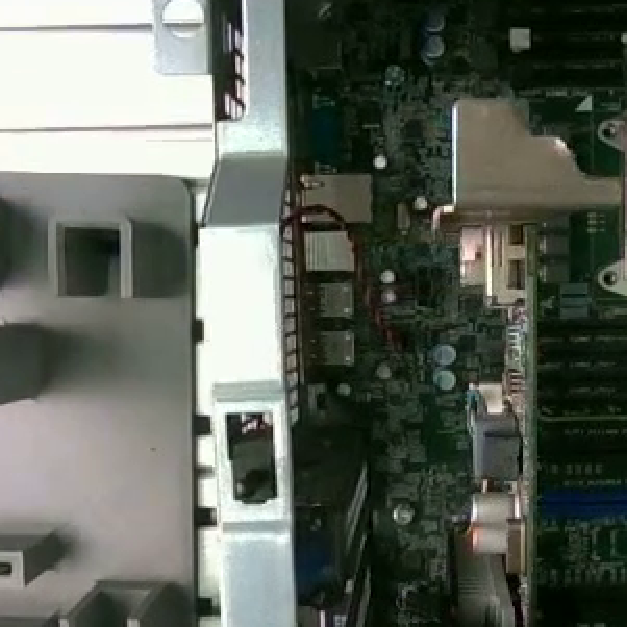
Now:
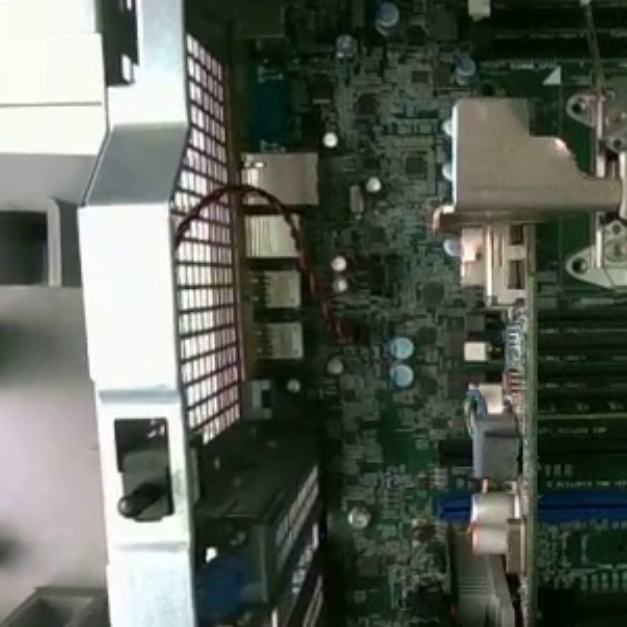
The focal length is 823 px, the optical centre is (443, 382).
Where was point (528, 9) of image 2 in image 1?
[562, 41]
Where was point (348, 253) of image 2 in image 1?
[395, 266]
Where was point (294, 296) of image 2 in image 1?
[347, 307]
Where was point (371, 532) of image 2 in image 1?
[415, 527]
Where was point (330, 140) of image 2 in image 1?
[380, 162]
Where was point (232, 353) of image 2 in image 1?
[295, 358]
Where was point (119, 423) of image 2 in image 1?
[230, 416]
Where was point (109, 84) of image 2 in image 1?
[218, 119]
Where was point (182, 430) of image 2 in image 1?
[286, 421]
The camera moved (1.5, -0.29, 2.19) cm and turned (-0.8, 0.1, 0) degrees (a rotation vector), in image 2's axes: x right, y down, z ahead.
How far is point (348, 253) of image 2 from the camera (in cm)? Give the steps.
In image 1: (395, 266)
Lens distortion: small
Corrected for the turn = (395, 266) rotated by (0.8, -0.1, 0) degrees = (393, 254)
Disparity in x = 393 − 348 = 45 px
Pixels from centre = 393 − 443 = -50 px
Depth = (focal length × move right − pixels from centre × move ahead) / disparity = (823 × 1.5 − (-50) × 2.19) / 45 = (1234.5 − (-109.5)) / 45 = 1344 / 45 = 29.9 cm
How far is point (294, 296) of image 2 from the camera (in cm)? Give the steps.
In image 1: (347, 307)
Lens distortion: small
Corrected for the turn = (347, 307) rotated by (0.8, -0.1, 0) degrees = (345, 295)
Disparity in x = 345 − 294 = 51 px
Pixels from centre = 345 − 443 = -98 px
Depth = (focal length × move right − pixels from centre × move ahead) / disparity = (823 × 1.5 − (-98) × 2.19) / 51 = (1234.5 − (-214.62)) / 51 = 1449.12 / 51 = 28.4 cm
